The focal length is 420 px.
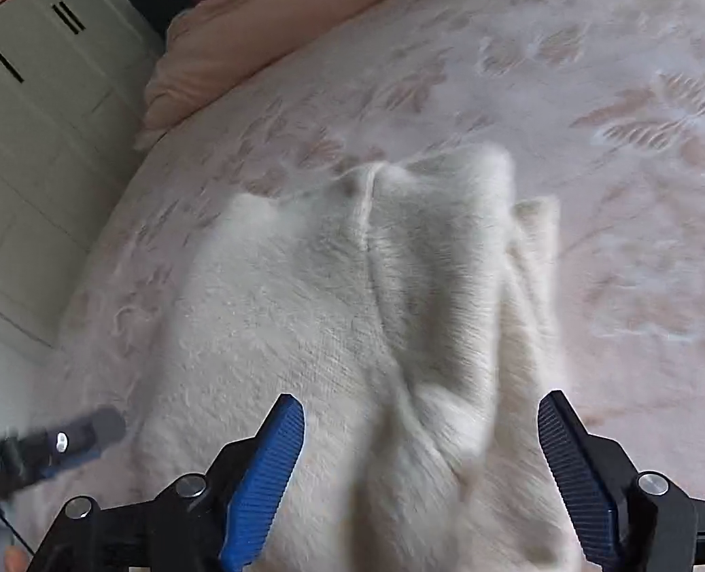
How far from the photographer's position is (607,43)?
27.6 centimetres

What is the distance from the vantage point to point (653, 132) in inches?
7.88

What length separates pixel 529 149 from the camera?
0.817ft

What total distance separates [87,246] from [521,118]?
1.578 meters

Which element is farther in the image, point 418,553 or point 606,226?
point 606,226

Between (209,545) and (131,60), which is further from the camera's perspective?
(131,60)

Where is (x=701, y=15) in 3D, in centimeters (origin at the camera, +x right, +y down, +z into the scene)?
(31.7, -27.2, 23.6)

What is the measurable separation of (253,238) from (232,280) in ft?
0.104

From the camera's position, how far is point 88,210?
4.578 ft

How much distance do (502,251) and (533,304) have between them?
1.03 inches

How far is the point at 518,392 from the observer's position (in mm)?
144

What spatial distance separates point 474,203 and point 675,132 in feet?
0.494

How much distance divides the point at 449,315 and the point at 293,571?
0.127 m

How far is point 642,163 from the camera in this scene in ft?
0.634

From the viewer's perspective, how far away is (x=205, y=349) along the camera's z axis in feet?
0.769

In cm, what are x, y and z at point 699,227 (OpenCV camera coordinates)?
(16.6, -3.1, 15.4)

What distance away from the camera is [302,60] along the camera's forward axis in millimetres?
695

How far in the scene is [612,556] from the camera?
0.053m

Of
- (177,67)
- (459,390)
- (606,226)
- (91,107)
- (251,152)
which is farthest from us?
(91,107)

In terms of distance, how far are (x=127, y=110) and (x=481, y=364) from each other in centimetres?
198.5

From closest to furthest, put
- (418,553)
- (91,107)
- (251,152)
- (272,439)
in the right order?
1. (272,439)
2. (418,553)
3. (251,152)
4. (91,107)

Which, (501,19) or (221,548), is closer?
(221,548)

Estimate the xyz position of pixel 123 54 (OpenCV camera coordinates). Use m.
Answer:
(-1.129, -1.079, 1.564)
